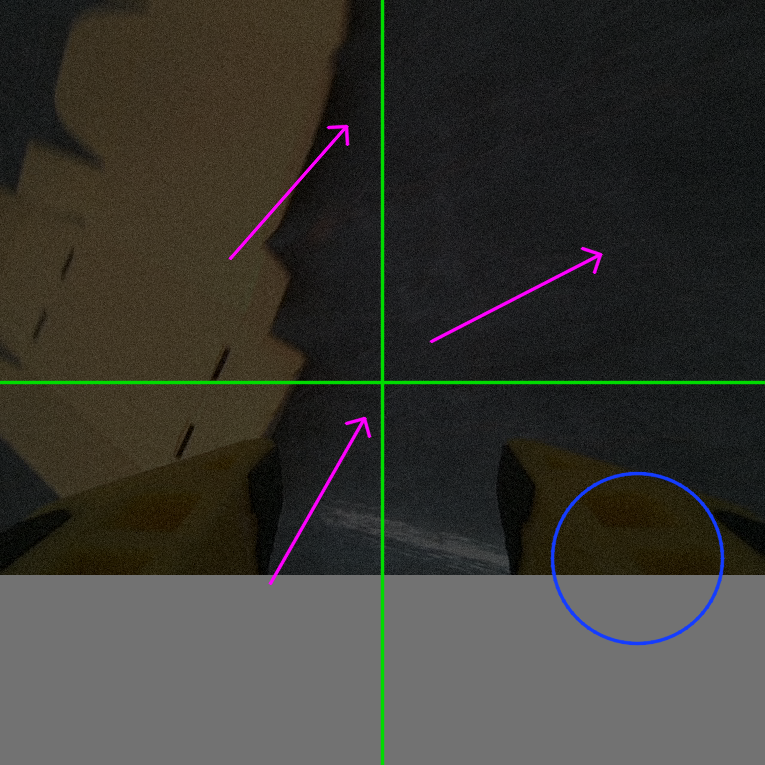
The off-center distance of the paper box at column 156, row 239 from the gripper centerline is 13.8 centimetres to the left.
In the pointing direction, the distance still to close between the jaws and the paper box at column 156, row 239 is 19.2 centimetres.
